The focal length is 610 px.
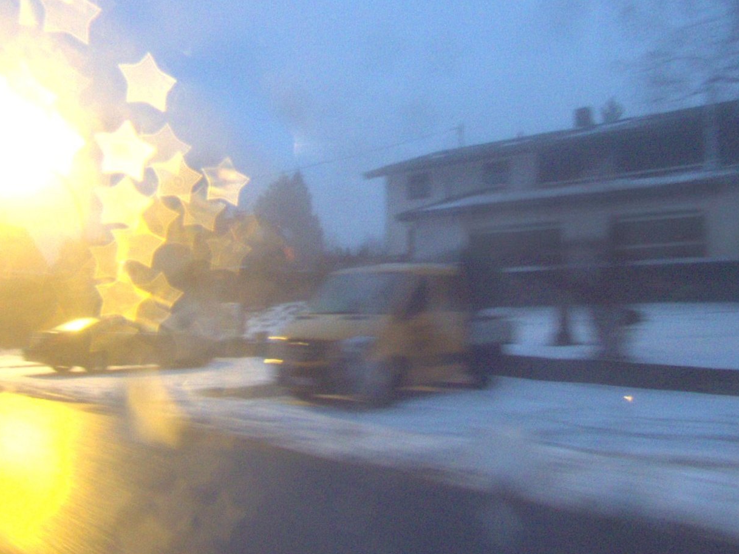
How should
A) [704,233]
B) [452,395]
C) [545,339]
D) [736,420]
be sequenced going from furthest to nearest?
[704,233], [545,339], [452,395], [736,420]

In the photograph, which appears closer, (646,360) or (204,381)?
(646,360)

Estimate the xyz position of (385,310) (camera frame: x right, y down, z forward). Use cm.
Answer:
(25, 50, 907)

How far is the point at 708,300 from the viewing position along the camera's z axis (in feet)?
65.2

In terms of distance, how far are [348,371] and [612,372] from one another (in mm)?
5700

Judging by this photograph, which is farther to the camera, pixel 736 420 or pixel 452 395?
pixel 452 395

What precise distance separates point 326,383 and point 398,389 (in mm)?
1068

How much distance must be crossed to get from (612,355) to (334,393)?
5.89 metres

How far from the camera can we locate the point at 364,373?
28.2ft

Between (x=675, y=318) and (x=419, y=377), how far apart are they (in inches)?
372

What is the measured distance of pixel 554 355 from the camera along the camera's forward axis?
12619 millimetres

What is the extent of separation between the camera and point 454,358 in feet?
33.8

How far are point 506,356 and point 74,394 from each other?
8.31m

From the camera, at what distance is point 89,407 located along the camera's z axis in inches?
401

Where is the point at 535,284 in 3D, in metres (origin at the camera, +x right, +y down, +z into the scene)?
(6.74, 0.32, 24.08)

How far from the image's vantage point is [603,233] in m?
11.5

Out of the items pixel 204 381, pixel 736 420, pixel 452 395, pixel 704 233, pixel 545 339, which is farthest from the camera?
pixel 704 233

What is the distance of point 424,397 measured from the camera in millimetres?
10103

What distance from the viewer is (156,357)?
1732cm

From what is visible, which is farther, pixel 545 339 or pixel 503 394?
pixel 545 339

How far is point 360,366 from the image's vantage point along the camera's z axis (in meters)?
8.55

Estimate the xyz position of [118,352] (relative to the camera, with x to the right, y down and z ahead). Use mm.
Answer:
(-6618, 1953, 16387)

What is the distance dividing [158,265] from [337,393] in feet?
76.3
